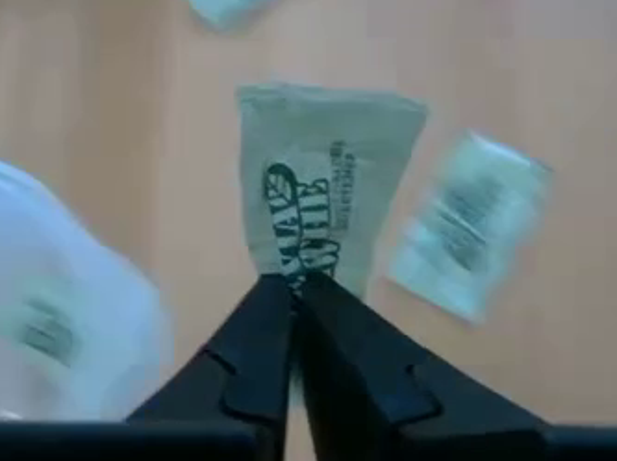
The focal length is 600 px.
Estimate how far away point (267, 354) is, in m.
0.07
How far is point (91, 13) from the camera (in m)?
0.28
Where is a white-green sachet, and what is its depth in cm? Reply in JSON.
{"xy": [327, 137], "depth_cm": 10.5}
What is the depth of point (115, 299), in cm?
23.6
